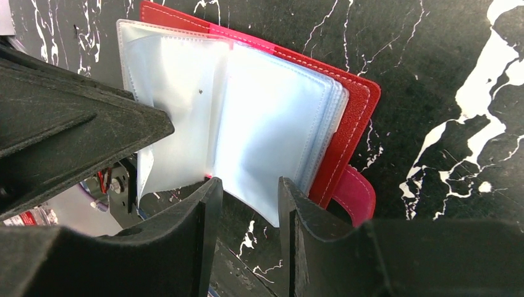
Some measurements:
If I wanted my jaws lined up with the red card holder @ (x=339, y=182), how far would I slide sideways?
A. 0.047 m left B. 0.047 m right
B
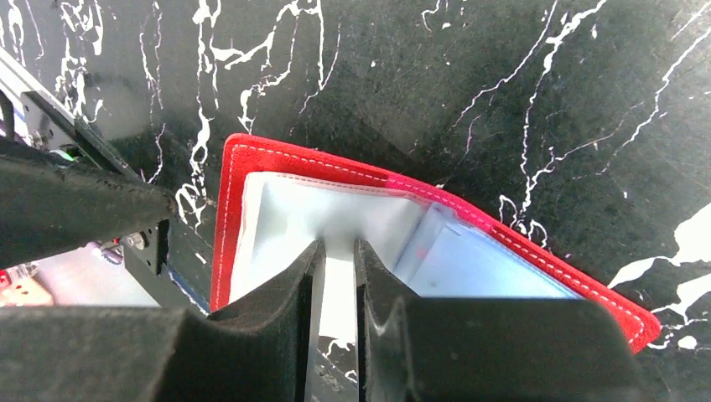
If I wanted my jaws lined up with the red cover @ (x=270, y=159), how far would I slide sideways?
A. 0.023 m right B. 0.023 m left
B
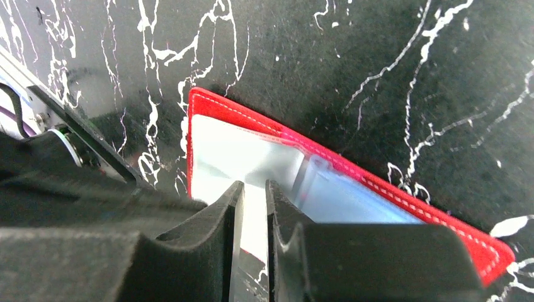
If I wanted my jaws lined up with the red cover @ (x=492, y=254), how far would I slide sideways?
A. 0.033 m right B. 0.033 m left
A
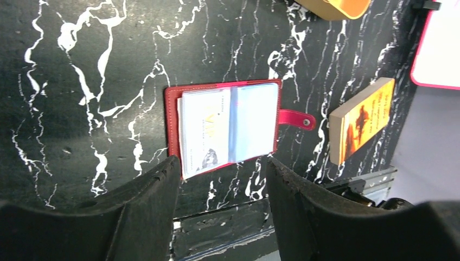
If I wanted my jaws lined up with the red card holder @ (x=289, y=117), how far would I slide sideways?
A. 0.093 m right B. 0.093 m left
A
